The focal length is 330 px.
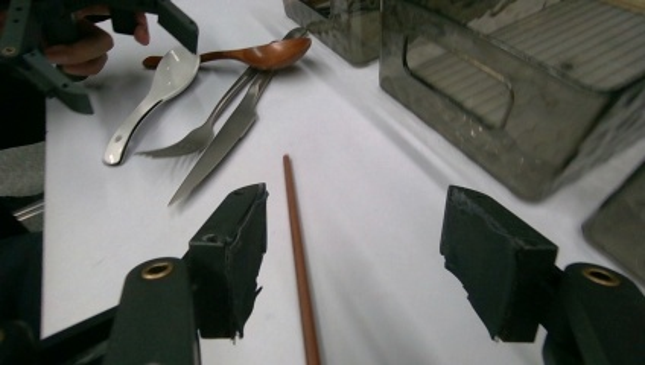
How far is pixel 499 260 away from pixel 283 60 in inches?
9.76

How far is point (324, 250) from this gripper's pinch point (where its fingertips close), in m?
0.078

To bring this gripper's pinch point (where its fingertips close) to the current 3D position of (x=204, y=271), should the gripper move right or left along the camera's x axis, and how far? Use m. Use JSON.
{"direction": "left", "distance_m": 0.033}

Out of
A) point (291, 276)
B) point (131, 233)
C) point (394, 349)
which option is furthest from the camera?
point (131, 233)

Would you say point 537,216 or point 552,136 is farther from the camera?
point 537,216

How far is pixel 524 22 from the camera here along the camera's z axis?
30.5 centimetres

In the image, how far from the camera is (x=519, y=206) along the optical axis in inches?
7.29

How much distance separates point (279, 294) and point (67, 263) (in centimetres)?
13.6

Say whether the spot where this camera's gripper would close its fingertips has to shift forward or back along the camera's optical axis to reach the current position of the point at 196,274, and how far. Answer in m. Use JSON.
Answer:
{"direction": "back", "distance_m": 0.043}

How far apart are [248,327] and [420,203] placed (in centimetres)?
11.6

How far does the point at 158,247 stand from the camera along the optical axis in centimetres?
19.9

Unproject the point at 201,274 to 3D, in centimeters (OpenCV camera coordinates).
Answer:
(-2.5, 1.9, 6.9)

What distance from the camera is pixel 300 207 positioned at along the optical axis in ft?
0.670

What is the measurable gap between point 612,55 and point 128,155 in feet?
1.268

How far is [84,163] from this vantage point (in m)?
0.256

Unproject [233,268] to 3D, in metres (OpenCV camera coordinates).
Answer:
(-0.019, 0.018, 0.071)

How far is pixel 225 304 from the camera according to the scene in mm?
70

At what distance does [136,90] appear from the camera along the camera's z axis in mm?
313

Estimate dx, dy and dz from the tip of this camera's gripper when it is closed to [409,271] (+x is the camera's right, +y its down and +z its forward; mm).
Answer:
(36, 39, 57)

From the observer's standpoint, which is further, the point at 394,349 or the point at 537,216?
the point at 537,216

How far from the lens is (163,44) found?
1.203 ft

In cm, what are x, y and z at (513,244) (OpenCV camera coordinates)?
(4.0, 1.3, 6.8)

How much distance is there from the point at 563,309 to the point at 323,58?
11.34 inches

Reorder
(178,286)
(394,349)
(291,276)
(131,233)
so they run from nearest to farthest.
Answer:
(178,286), (394,349), (291,276), (131,233)

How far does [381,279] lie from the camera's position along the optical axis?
0.169 meters

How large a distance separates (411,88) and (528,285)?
184mm

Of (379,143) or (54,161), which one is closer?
(379,143)
